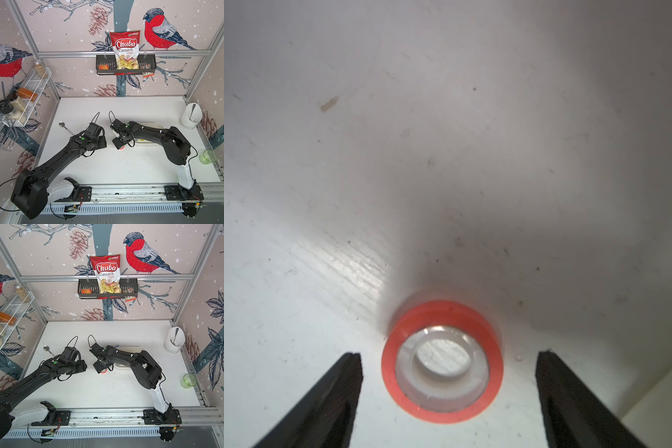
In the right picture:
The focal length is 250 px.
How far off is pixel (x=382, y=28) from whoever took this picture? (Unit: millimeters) 86
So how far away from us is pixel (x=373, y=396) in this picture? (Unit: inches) 4.7
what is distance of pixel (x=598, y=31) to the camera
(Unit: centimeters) 8.5
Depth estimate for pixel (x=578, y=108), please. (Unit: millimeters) 90
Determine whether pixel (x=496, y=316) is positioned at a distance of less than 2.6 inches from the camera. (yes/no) No.
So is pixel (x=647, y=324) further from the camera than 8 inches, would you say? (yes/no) No.
